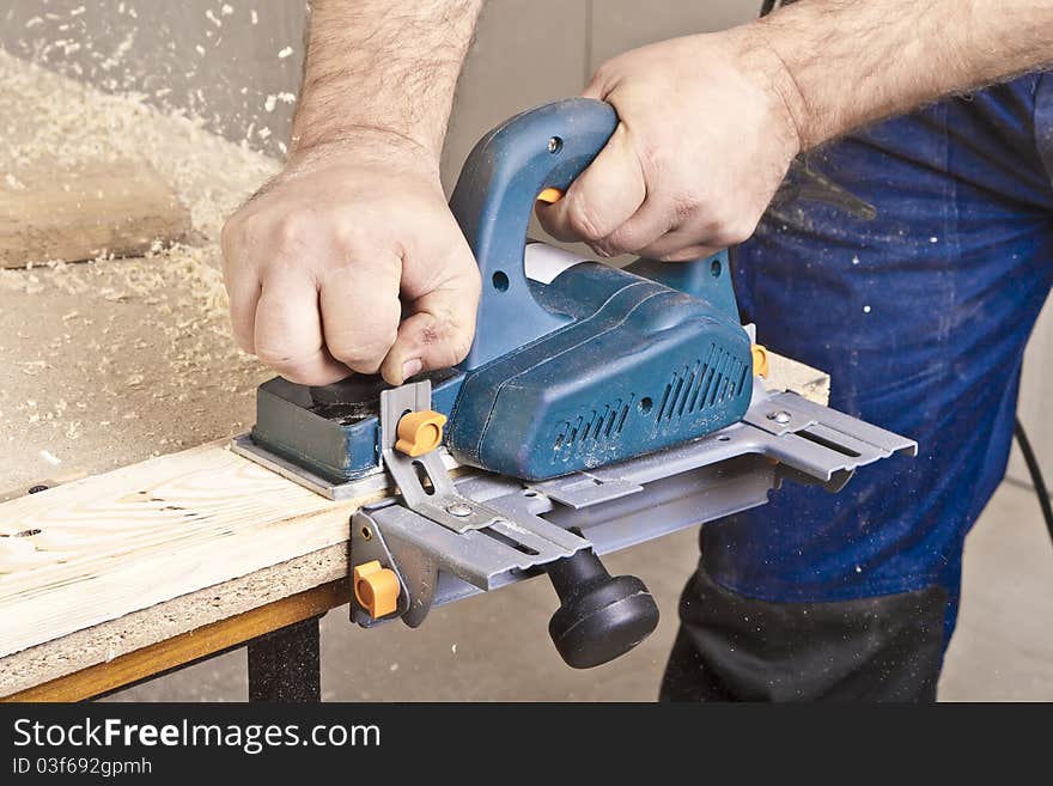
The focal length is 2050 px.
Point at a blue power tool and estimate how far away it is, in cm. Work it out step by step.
Location: (555, 414)
Opposite edges: (330, 495), (752, 342)
Apparent size = √((752 − 330)² + (495 − 342)²) = 449 px
True size ≈ 19.1 cm
Distance from the camera = focal length × true size / apparent size = 2050 × 19.1 / 449 = 87.2 cm
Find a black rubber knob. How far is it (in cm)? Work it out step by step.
Location: (597, 611)
Opposite edges: (562, 559), (625, 652)
Apparent size = √((625 − 562)² + (652 − 559)²) = 112 px
True size ≈ 4.5 cm
Distance from the camera = focal length × true size / apparent size = 2050 × 4.5 / 112 = 82.4 cm
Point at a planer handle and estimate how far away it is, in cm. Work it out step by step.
Location: (510, 208)
Opposite edges: (472, 369), (553, 103)
Apparent size = √((553 − 472)² + (369 − 103)²) = 278 px
True size ≈ 11.9 cm
Distance from the camera = focal length × true size / apparent size = 2050 × 11.9 / 278 = 87.8 cm
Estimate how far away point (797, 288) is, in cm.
124.2
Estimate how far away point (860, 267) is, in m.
1.221
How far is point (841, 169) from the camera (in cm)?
121.4
